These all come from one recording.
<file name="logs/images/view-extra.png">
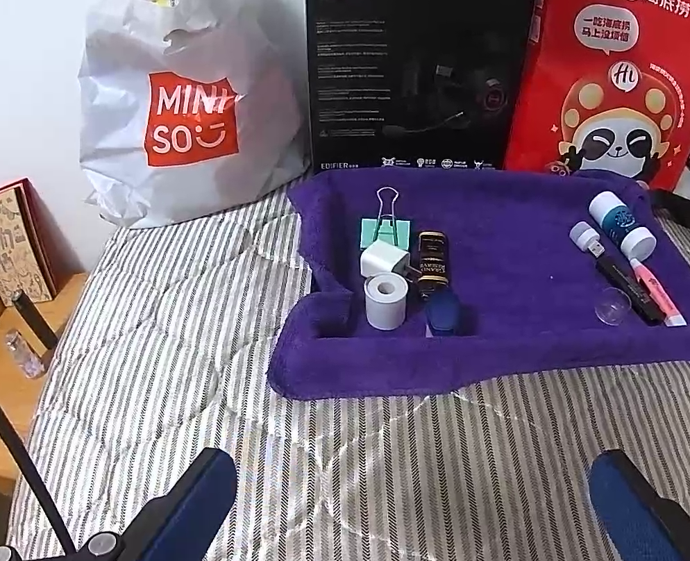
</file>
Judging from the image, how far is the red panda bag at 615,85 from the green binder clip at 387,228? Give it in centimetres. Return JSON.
{"result_cm": 28.0}
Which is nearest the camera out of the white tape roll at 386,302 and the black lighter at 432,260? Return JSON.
{"result": "white tape roll"}
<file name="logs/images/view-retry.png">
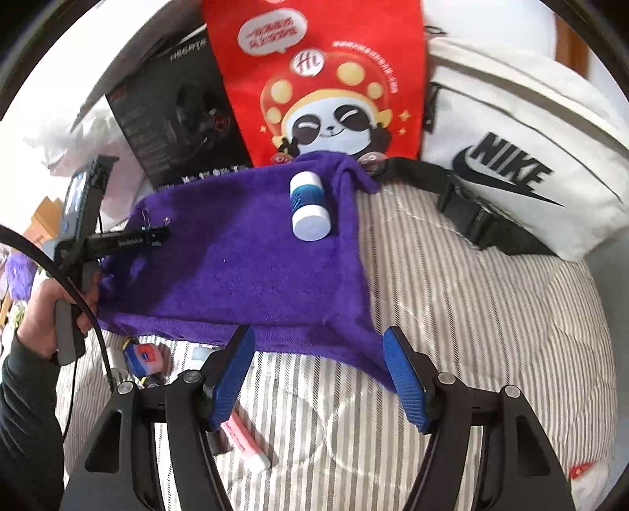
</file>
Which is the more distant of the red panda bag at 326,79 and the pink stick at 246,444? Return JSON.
{"result": "red panda bag"}
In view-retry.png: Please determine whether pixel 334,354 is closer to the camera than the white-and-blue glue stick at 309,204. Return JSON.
{"result": true}
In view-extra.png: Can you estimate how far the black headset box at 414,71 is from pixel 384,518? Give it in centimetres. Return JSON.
{"result_cm": 37.3}
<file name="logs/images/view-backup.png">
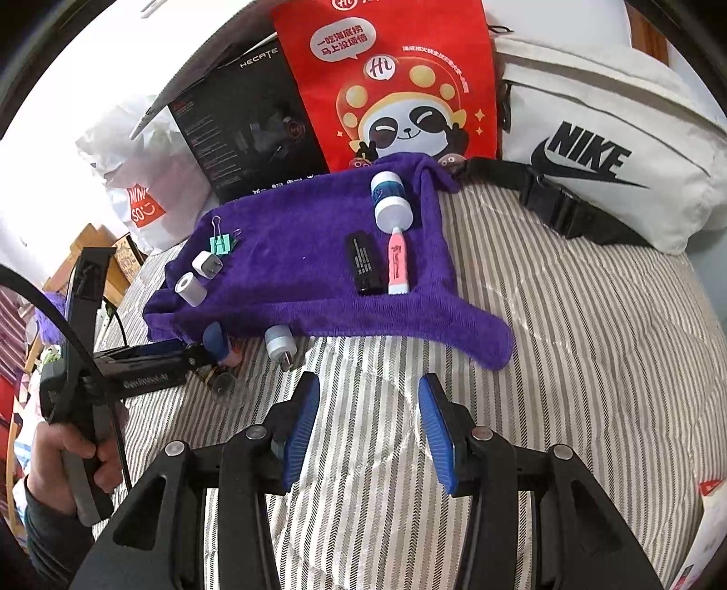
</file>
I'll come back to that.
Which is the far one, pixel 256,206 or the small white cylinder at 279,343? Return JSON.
{"result": "pixel 256,206"}
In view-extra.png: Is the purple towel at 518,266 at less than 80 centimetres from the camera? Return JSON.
{"result": true}
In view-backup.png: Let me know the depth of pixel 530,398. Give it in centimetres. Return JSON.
{"result_cm": 15.2}
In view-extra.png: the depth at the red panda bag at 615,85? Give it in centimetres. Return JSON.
{"result_cm": 33.6}
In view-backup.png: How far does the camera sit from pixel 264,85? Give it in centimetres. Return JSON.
{"result_cm": 25.2}
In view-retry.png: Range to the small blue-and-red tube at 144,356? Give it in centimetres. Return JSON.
{"result_cm": 17.1}
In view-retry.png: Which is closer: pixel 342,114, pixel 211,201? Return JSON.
{"result": "pixel 342,114"}
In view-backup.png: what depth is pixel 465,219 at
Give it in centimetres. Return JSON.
{"result_cm": 26.6}
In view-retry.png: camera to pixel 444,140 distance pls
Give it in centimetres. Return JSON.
{"result_cm": 23.1}
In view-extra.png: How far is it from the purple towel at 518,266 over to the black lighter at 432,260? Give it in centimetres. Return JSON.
{"result_cm": 7.7}
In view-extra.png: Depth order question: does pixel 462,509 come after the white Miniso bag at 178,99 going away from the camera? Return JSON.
{"result": false}
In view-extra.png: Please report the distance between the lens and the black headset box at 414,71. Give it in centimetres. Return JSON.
{"result_cm": 37.1}
